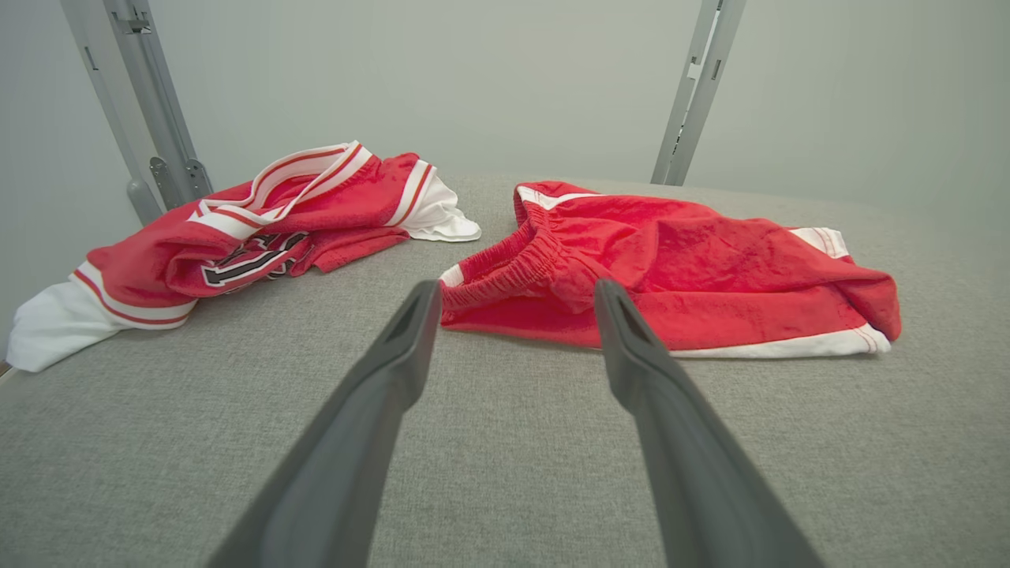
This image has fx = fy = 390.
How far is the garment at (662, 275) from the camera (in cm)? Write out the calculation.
Actual size ≈ 29.4 cm
Endpoints: (482, 252), (898, 307)
Size in pixels = √((898 − 482)² + (307 − 252)²) = 420 px
Distance = focal length × actual size / size in pixels = 390 × 29.4 / 420 = 27.3 cm
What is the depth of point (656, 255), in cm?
26.4
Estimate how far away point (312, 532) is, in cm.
5.3
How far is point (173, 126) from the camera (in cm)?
73.7
